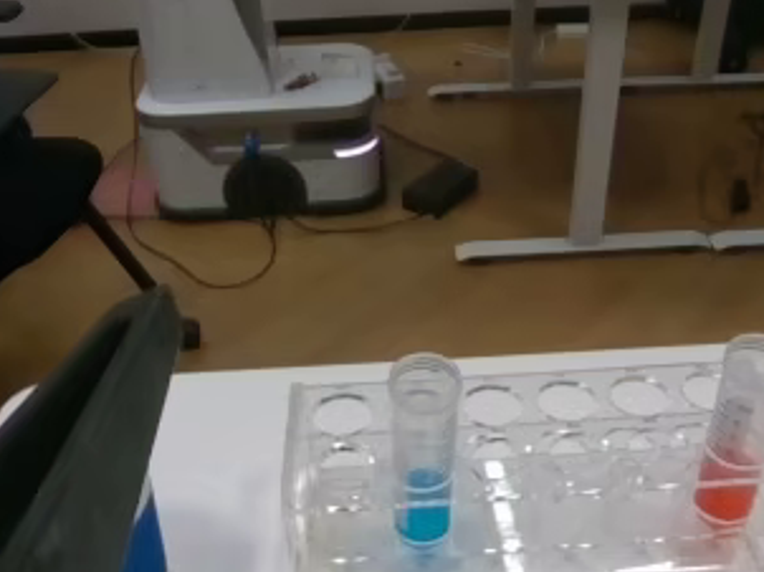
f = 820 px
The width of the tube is 29 mm.
